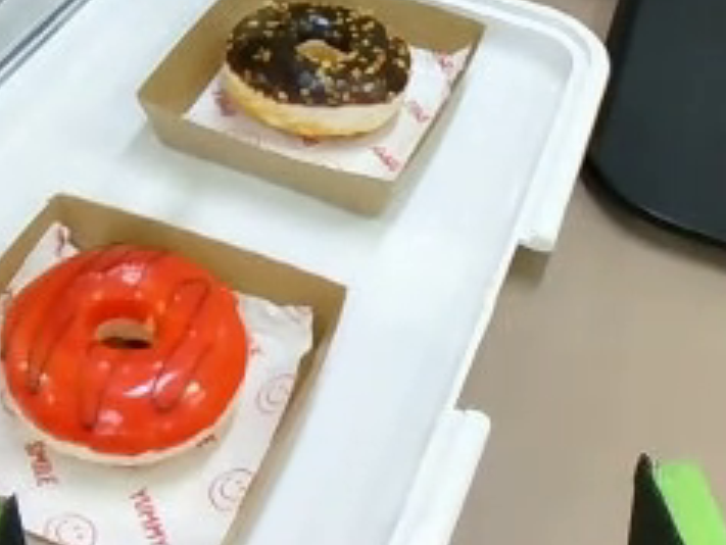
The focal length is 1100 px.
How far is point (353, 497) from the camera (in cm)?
39.7
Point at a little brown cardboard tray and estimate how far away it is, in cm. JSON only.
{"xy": [433, 29], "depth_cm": 58.6}
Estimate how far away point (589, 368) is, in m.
0.449
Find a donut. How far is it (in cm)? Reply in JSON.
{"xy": [127, 350], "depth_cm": 40.5}
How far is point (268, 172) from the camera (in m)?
0.504
